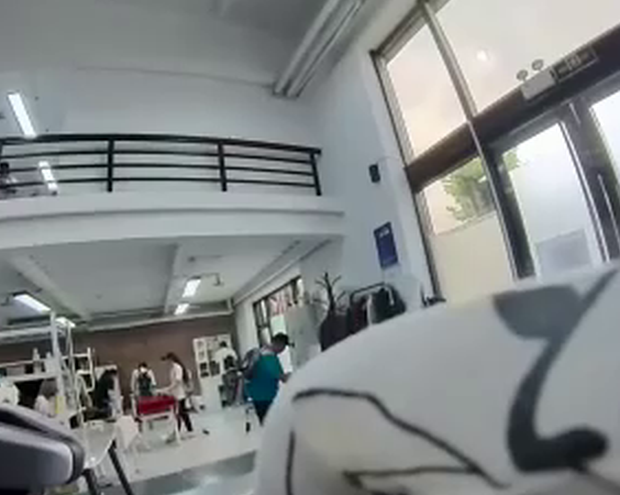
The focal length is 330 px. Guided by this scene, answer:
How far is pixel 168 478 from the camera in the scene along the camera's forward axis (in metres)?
2.506

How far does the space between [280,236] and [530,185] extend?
8.622ft

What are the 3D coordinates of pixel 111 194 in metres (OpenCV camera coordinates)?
(-2.010, -0.587, 3.138)

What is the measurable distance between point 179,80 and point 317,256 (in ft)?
10.316

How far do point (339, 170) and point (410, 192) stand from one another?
45.25 inches

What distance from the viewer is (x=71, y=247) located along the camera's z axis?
2.957 m

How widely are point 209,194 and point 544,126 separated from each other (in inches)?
126.62

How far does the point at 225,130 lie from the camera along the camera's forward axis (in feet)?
14.119

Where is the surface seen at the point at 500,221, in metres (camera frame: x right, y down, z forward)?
(1.592, -0.262, 2.595)

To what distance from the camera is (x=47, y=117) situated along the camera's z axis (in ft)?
11.659

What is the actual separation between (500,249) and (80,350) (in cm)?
640.2

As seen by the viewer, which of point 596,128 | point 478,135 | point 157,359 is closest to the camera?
point 596,128

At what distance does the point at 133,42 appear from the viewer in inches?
158.00

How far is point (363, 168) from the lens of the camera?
3886 mm

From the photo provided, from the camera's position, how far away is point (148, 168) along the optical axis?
3.669m

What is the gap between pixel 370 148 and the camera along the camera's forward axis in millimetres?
3771

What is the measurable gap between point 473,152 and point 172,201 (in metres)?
2.995

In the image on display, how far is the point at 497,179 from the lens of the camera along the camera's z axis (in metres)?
2.667

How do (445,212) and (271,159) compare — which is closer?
(445,212)

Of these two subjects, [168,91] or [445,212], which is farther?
[168,91]

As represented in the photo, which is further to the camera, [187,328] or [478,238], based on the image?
[187,328]

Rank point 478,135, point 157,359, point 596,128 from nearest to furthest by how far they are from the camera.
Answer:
point 596,128, point 478,135, point 157,359

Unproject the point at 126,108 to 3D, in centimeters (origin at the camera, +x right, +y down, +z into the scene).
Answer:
(-228.4, -180.3, 385.9)
